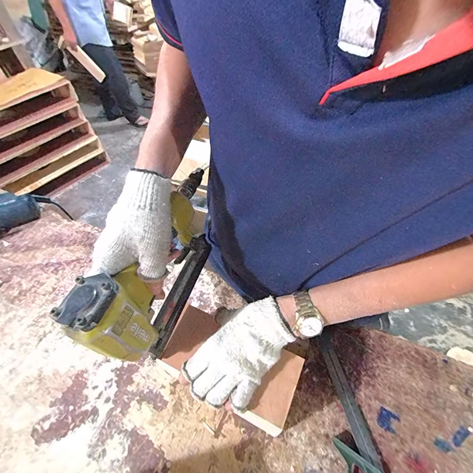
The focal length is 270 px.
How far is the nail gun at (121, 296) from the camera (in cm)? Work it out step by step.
Opposite edges: (50, 313), (208, 166)
Physical size ~ 28.4 cm
Size in pixels = sqrt((208 - 50)**2 + (313 - 166)**2) = 216 px
Distance from the camera = focal length * physical size / size in pixels = 270 * 28.4 / 216 = 35.5 cm
